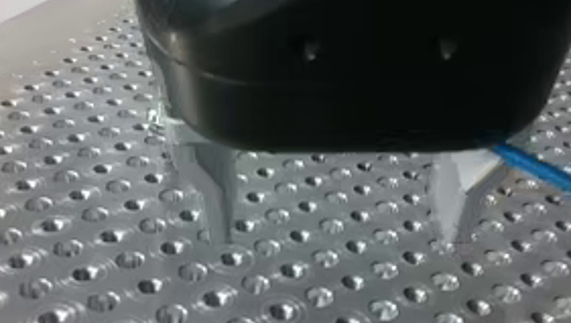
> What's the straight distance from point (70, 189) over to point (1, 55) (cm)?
About 14 centimeters apart.
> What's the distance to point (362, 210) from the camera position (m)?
The camera is 0.24 meters from point (362, 210).
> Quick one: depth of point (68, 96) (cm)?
It's about 30 centimeters away.
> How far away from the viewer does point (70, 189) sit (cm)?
It's 22 centimeters away.
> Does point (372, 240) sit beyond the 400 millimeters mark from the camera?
no
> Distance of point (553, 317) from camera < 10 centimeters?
no
